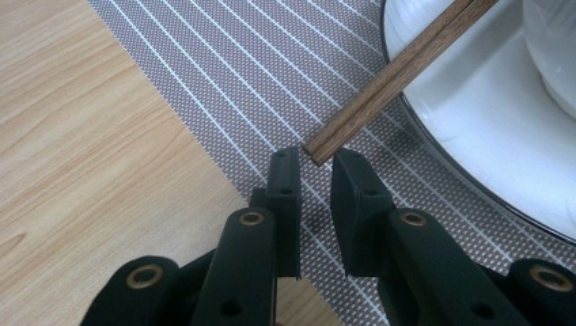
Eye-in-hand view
What's the depth to the plate located at (x=469, y=128)?
A: 0.123 metres
B: 0.068 metres
A
The chopsticks located at (x=394, y=72) vs the worktop located at (x=75, y=148), which is nearer the lens?
A: the chopsticks
B: the worktop
A
I'd like the distance from the camera to the point at (x=86, y=234).
A: 0.131 metres
B: 0.062 metres
A
Give me the range from the camera to the point at (x=573, y=171).
A: 0.070 metres
B: 0.112 metres
B
From the camera, how far is the point at (x=21, y=262)?
A: 0.129 metres
B: 0.191 metres
C: 0.282 metres
D: 0.418 metres
A
